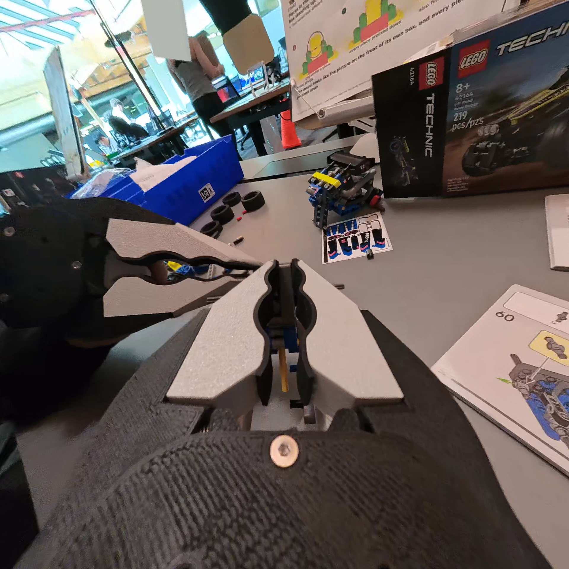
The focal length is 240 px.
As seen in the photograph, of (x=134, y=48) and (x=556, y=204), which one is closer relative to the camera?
(x=556, y=204)

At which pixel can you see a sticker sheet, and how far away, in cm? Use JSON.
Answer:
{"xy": [355, 241], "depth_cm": 29.3}

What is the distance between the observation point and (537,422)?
0.128 metres

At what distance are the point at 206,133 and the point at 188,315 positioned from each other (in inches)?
205.76

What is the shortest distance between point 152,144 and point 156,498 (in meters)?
3.447

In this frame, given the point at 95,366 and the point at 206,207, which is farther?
the point at 206,207

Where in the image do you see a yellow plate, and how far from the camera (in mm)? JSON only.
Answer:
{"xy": [326, 179], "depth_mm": 302}

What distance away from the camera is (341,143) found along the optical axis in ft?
1.852

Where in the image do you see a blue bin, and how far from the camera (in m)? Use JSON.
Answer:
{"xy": [191, 181], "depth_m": 0.526}

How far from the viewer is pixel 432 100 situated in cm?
23.3

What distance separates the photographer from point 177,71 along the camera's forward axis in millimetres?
2255

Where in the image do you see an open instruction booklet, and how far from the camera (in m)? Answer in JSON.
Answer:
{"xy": [508, 369], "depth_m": 0.150}

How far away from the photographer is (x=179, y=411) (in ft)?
0.198

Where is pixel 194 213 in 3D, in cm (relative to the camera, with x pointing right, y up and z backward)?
(-20.8, 16.5, -55.3)

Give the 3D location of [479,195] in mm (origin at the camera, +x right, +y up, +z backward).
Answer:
(223, 101, -273)

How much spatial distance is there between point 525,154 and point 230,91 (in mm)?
4739

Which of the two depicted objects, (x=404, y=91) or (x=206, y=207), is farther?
(x=206, y=207)

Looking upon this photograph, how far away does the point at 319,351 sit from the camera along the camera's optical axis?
0.076 meters

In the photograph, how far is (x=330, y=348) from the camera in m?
0.077

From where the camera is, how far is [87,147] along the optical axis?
13.604 feet

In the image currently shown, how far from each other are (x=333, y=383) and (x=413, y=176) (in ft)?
1.014
